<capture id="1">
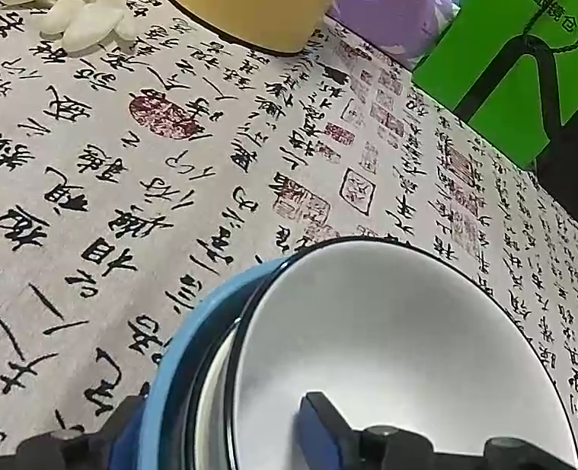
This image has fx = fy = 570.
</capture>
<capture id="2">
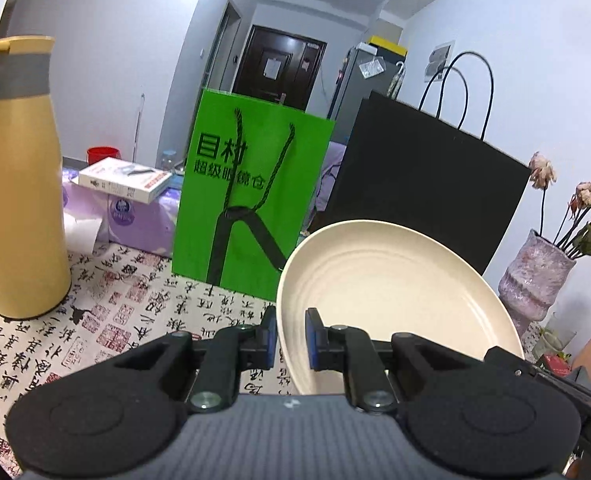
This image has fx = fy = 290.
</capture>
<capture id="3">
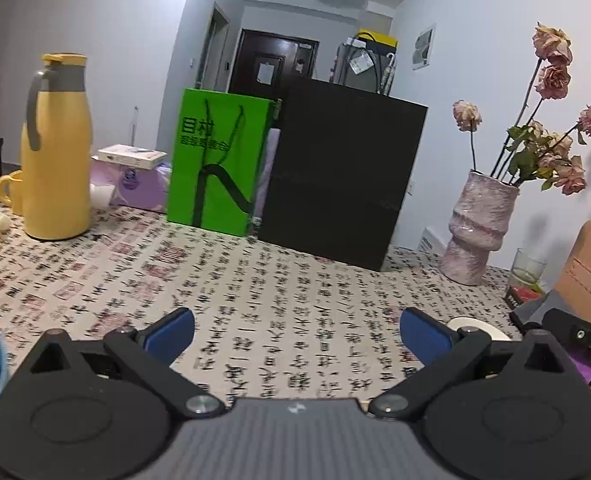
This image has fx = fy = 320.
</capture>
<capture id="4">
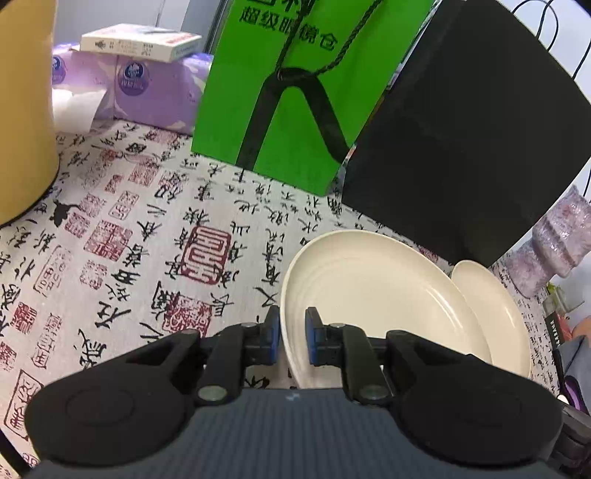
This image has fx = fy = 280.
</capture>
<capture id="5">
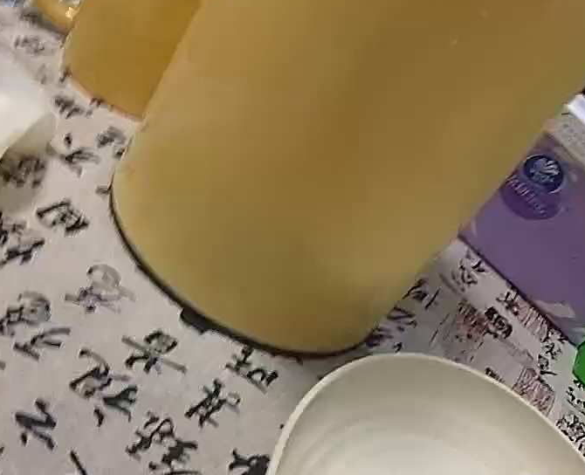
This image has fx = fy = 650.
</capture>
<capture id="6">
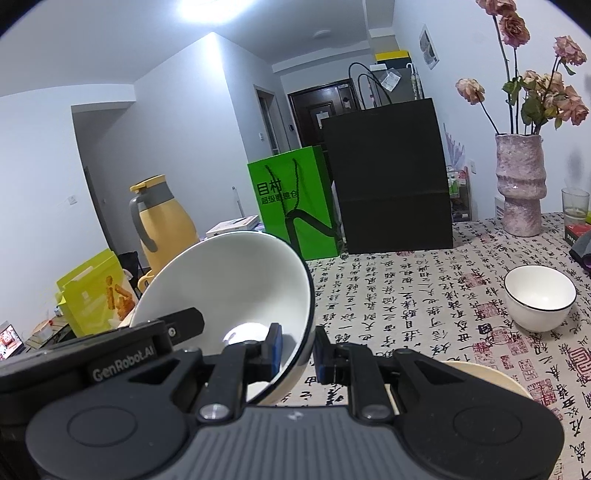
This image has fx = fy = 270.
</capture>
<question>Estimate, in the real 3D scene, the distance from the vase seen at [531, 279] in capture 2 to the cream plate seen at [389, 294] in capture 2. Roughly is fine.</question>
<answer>45 cm</answer>
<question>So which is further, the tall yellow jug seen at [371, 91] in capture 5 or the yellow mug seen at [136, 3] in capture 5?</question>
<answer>The yellow mug</answer>
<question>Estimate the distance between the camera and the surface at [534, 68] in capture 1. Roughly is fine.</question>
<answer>60 cm</answer>
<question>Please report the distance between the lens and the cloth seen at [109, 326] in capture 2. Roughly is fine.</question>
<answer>30 cm</answer>
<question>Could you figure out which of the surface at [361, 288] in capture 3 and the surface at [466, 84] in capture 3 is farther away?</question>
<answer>The surface at [466, 84] in capture 3</answer>
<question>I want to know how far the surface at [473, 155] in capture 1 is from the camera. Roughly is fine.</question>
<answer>58 cm</answer>
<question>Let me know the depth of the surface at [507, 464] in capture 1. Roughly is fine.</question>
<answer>9 cm</answer>
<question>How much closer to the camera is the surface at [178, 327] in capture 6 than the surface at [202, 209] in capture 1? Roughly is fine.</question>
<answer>14 cm</answer>
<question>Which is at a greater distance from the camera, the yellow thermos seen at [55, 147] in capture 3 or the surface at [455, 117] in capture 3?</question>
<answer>The surface at [455, 117] in capture 3</answer>
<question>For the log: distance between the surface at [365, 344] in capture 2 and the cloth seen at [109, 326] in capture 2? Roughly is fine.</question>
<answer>34 cm</answer>
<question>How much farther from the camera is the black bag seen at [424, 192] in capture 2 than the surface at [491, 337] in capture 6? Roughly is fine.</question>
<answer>7 cm</answer>
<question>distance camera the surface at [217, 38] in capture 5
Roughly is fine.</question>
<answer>23 cm</answer>
